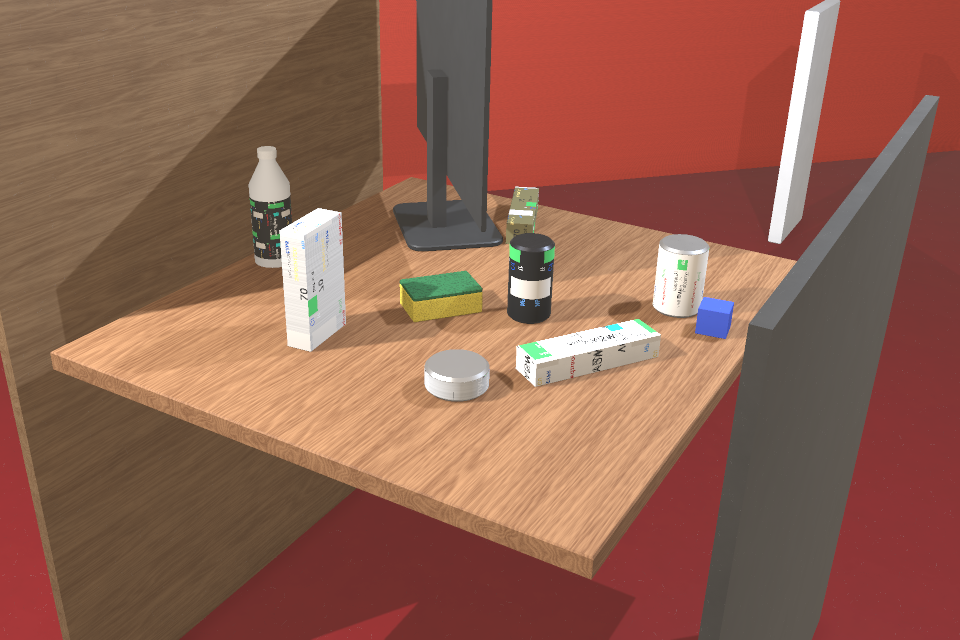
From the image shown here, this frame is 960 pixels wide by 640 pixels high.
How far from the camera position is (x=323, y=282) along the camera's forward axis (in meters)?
1.40

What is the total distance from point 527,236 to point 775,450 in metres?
0.60

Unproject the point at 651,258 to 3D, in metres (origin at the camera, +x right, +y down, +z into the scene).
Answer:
(0.295, -0.106, 1.737)

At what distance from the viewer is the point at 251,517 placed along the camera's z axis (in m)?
2.03

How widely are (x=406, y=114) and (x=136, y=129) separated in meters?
2.52

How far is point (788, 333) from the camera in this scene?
89.6 centimetres

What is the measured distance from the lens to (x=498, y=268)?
1.68 meters

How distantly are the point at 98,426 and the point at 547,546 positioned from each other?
87.9 cm

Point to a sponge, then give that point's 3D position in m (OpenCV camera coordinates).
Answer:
[440,296], at (-0.058, -0.035, 1.495)

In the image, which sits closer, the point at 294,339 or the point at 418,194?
the point at 294,339

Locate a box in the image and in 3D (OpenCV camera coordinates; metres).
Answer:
(522, 212), at (0.076, -0.192, 1.807)

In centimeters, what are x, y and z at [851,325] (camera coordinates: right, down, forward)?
(47.1, 0.7, 128.3)

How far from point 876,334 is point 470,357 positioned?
68.9 centimetres

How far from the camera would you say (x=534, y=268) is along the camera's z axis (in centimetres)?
146.0

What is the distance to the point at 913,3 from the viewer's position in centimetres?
447.4

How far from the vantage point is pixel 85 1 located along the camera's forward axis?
1399 mm

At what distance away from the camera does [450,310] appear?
4.961 ft

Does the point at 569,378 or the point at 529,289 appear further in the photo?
the point at 529,289

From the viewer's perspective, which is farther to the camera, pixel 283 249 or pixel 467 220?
pixel 467 220
